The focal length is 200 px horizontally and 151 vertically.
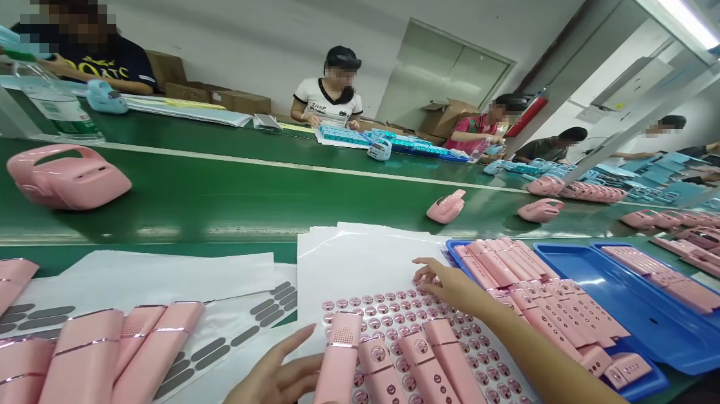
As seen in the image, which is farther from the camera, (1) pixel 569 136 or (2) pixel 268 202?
(1) pixel 569 136

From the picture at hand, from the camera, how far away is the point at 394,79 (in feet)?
9.02

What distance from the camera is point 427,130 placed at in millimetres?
3144

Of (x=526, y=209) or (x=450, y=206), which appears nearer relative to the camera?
(x=450, y=206)

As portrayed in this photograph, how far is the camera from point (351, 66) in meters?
1.12

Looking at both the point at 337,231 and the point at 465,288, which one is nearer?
the point at 465,288

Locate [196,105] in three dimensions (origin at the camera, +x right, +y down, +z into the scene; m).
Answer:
(-0.771, -0.603, 0.999)

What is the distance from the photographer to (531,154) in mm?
2186

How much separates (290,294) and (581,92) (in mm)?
4108

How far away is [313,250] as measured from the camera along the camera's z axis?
37.0 cm

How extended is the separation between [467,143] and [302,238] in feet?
5.98

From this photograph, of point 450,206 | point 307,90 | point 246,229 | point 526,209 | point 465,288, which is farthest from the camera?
point 307,90

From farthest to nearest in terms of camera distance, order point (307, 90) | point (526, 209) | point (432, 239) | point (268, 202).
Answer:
1. point (268, 202)
2. point (307, 90)
3. point (526, 209)
4. point (432, 239)

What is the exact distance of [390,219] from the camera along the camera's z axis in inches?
67.77

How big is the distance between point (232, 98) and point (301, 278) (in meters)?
2.57

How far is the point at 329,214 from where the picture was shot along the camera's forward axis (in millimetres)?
1686

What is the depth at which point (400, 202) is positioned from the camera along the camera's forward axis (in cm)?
159.5

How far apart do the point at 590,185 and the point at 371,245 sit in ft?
5.35

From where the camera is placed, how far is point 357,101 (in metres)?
1.40

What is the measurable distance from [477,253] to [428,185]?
1.14m

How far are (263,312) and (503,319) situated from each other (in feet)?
1.02

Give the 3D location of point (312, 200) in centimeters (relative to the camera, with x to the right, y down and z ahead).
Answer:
(-37.3, -1.1, 158.8)

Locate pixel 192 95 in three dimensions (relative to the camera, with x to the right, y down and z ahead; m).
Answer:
(-1.556, -1.305, 1.966)
